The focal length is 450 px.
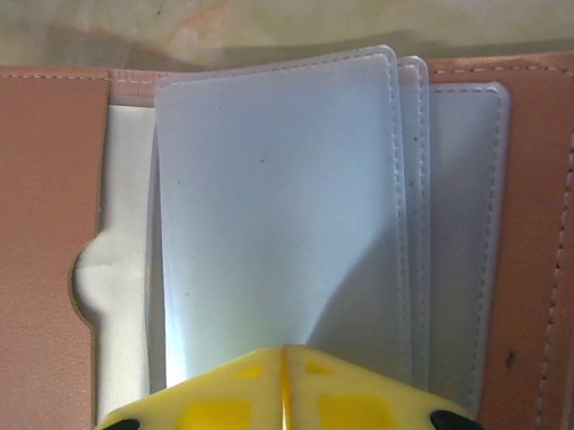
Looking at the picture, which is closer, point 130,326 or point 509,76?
point 509,76

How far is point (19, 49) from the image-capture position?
144mm

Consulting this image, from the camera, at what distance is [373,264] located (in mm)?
84

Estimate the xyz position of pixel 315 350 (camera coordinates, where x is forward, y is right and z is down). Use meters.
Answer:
(0.088, 0.006, 0.026)

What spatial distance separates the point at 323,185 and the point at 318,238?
0.42 inches

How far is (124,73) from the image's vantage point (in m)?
0.104

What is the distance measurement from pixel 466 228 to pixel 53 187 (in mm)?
92

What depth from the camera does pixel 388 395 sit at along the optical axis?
0.233 feet

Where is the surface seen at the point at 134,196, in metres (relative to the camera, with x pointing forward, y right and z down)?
(0.105, -0.037, -0.004)

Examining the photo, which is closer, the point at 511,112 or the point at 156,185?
the point at 511,112

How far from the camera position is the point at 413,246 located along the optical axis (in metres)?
0.081

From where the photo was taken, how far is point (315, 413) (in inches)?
2.63

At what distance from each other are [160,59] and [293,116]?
4.9 cm

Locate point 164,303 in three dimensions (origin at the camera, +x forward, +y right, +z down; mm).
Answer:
(106, -29, 21)

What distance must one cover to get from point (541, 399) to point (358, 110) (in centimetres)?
5.8

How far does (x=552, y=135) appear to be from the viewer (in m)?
0.072

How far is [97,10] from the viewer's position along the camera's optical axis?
0.408 feet

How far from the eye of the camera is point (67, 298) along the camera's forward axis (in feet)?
0.354

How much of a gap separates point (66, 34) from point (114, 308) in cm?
8.6
